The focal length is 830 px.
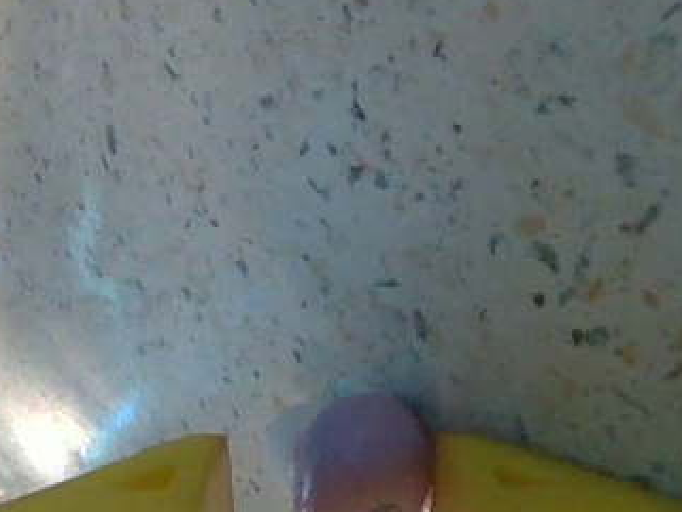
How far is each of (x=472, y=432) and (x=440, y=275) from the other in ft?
0.060

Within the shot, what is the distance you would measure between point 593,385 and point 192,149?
6.8 cm

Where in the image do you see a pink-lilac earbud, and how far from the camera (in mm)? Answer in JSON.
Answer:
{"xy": [364, 474], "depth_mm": 93}

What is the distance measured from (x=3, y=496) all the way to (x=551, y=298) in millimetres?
268

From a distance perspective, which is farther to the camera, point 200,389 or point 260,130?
point 200,389

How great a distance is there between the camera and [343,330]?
0.107 metres

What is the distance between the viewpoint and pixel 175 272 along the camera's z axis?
13.8 centimetres

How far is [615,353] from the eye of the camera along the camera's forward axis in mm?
76

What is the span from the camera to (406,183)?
0.089m

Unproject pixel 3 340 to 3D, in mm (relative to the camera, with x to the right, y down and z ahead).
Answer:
(-94, 24, 233)

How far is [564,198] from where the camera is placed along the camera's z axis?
75mm

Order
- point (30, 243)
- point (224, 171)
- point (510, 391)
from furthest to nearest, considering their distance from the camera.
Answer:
point (30, 243) > point (224, 171) > point (510, 391)

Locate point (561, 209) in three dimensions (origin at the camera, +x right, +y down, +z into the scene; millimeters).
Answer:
(20, -4, 75)

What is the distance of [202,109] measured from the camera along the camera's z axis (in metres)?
0.116

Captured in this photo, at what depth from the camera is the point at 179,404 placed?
0.153m

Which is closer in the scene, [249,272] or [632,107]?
[632,107]

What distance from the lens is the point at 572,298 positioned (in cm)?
7.8

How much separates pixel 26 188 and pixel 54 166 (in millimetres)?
21
